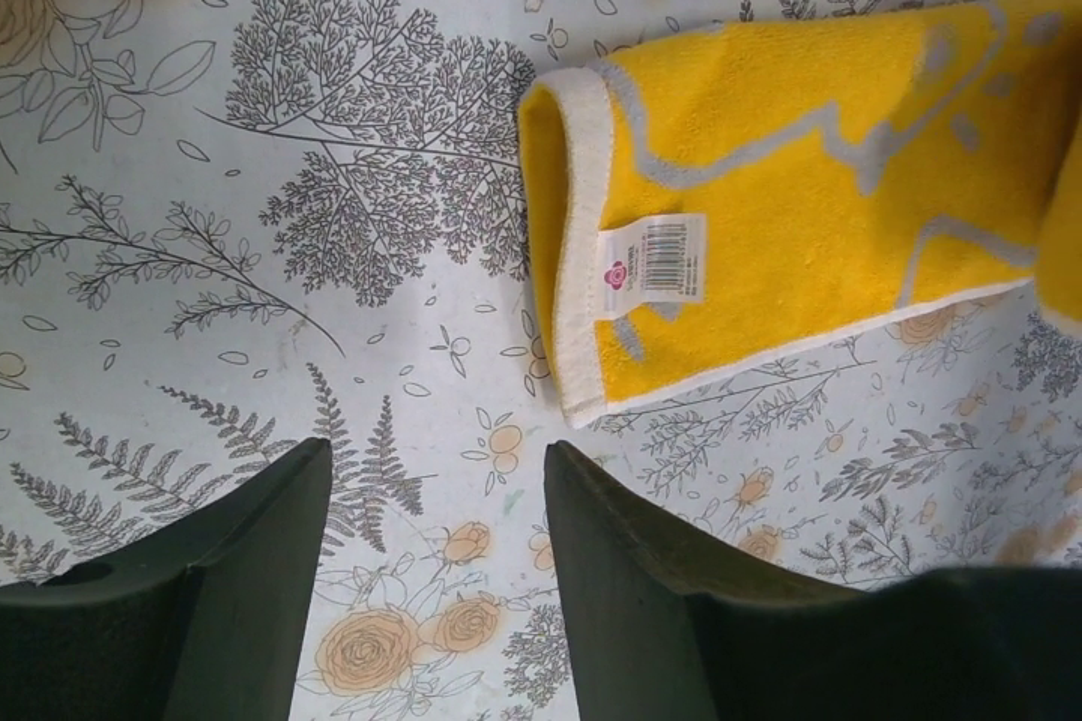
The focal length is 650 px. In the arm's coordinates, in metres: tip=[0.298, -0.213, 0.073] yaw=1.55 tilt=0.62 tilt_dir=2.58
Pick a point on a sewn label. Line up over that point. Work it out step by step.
Sewn label: at (649, 256)
Going straight down, the gripper lands at: (367, 360)
Offset right in the picture ~ 0.094 m
Offset up in the picture ~ 0.031 m
Picture right, in the arm's axes = (cos(yaw), sin(yaw)) = (cos(1.55), sin(1.55)) = (0.021, 1.000)
Picture up, in the arm's axes = (-sin(yaw), cos(yaw)) = (-1.000, 0.021)
Move = offset right * picture right + offset up * picture up = 0.094 * (0.021, 1.000) + 0.031 * (-1.000, 0.021) = (-0.029, 0.095) m
Goal = tip + move = (0.298, -0.213) + (-0.029, 0.095) = (0.269, -0.118) m
Distance to move = sqrt((-0.029)**2 + 0.095**2) = 0.099 m
Lined up already (within 0.02 m)? 0.099 >= 0.02, so no
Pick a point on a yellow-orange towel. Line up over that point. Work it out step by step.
Yellow-orange towel: at (863, 141)
Going straight down, the gripper lands at: (367, 360)
Offset right in the picture ~ 0.187 m
Offset up in the picture ~ 0.067 m
Picture right, in the arm's axes = (cos(yaw), sin(yaw)) = (cos(1.55), sin(1.55)) = (0.021, 1.000)
Picture up, in the arm's axes = (-sin(yaw), cos(yaw)) = (-1.000, 0.021)
Move = offset right * picture right + offset up * picture up = 0.187 * (0.021, 1.000) + 0.067 * (-1.000, 0.021) = (-0.063, 0.188) m
Goal = tip + move = (0.298, -0.213) + (-0.063, 0.188) = (0.235, -0.025) m
Distance to move = sqrt((-0.063)**2 + 0.188**2) = 0.198 m
Lined up already (within 0.02 m)? 0.198 >= 0.02, so no
